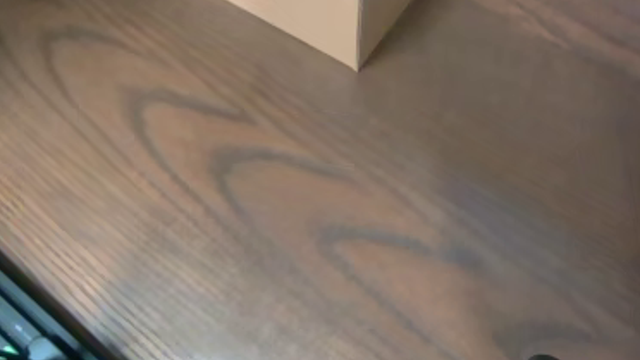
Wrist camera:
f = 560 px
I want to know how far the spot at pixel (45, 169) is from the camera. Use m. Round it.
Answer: Roughly 0.43m from the viewpoint.
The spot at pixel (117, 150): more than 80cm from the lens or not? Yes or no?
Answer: No
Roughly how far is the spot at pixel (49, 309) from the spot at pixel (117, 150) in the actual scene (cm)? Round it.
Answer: Estimated: 13cm.
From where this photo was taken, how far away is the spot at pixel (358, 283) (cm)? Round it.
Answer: Depth: 39cm.
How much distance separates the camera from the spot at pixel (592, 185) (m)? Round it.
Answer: 0.41m or so.
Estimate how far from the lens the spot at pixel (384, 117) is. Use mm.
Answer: Approximately 435mm.
